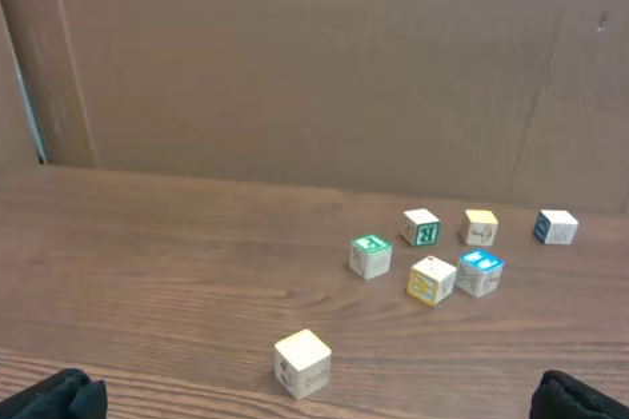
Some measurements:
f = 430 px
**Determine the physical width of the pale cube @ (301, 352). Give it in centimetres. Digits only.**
4.4

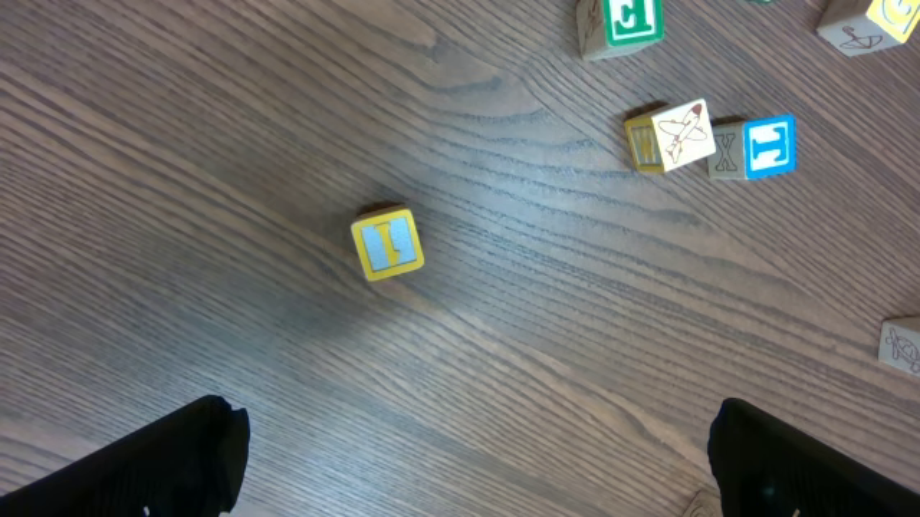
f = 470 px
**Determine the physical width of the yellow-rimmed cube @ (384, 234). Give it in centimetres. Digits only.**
3.0

